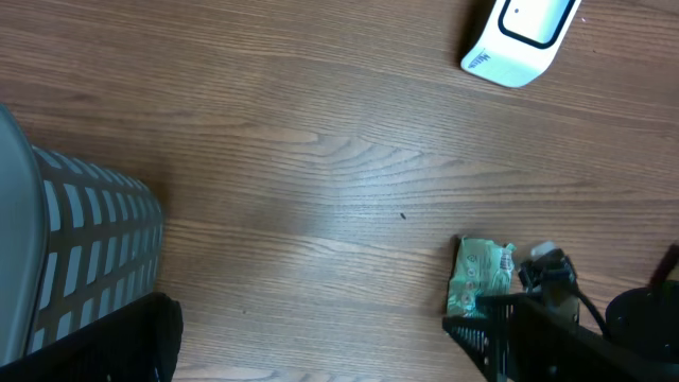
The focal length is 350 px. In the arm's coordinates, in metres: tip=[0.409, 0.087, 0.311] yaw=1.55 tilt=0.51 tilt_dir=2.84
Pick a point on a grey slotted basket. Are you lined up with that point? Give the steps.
Grey slotted basket: at (104, 212)
Spot straight below the gripper: (300, 228)
Error right in the image ≈ -0.133 m
Error up in the image ≈ 0.023 m
Image right, in the arm's axes = (cos(yaw), sin(yaw)) = (cos(1.55), sin(1.55)) = (0.021, 1.000)
Image up, in the arm's axes = (-sin(yaw), cos(yaw)) = (-1.000, 0.021)
Move = error right × image right + error up × image up = -0.133 × (0.021, 1.000) + 0.023 × (-1.000, 0.021) = (-0.026, -0.133) m
Target = tip + move = (0.409, 0.087) + (-0.026, -0.133) = (0.383, -0.046) m
Length of the move = √((-0.026)² + (-0.133)²) = 0.136 m
Lined up (within 0.02 m)? 0.136 ≥ 0.02, so no
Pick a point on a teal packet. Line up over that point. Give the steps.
Teal packet: at (484, 264)
Spot straight below the gripper: (300, 228)
Error right in the image ≈ 0.212 m
Error up in the image ≈ -0.041 m
Image right, in the arm's axes = (cos(yaw), sin(yaw)) = (cos(1.55), sin(1.55)) = (0.021, 1.000)
Image up, in the arm's axes = (-sin(yaw), cos(yaw)) = (-1.000, 0.021)
Move = error right × image right + error up × image up = 0.212 × (0.021, 1.000) + (-0.041) × (-1.000, 0.021) = (0.045, 0.211) m
Target = tip + move = (0.409, 0.087) + (0.045, 0.211) = (0.454, 0.298) m
Length of the move = √(0.045² + 0.211²) = 0.216 m
Lined up already (within 0.02 m)? 0.216 ≥ 0.02, so no
